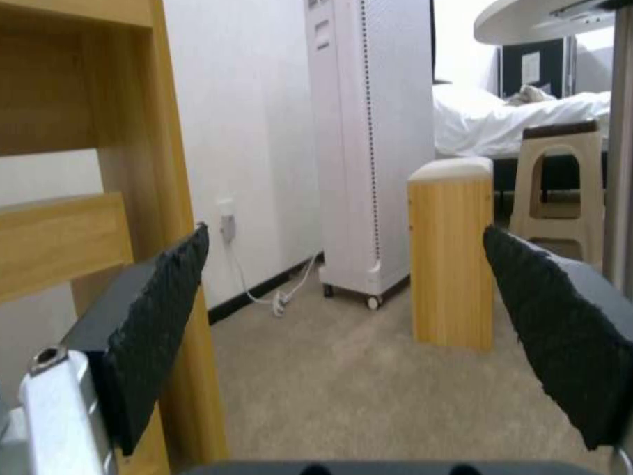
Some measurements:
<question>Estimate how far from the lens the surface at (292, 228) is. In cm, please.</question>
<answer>Maybe 180.7 cm.</answer>
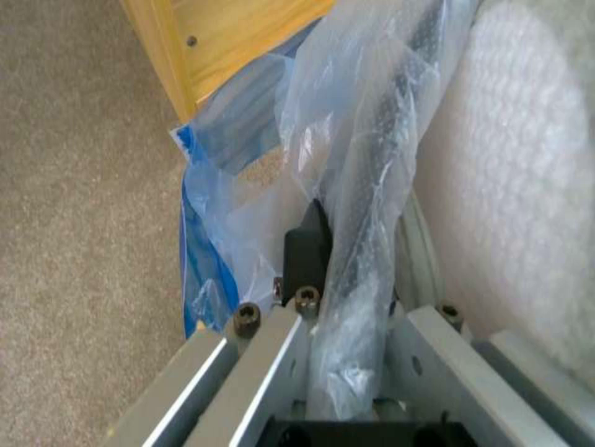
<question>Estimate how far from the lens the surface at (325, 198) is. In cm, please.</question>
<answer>Maybe 13.4 cm.</answer>
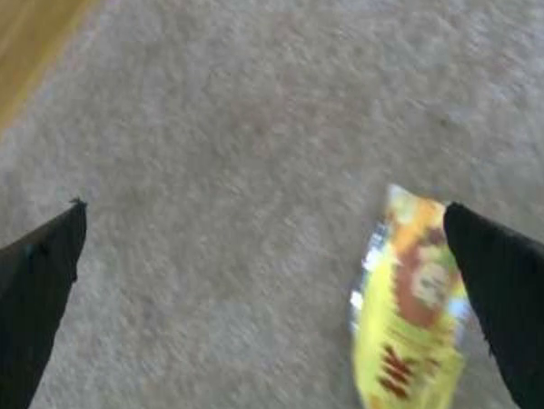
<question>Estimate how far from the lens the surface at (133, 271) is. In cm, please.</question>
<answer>Maybe 32.7 cm.</answer>
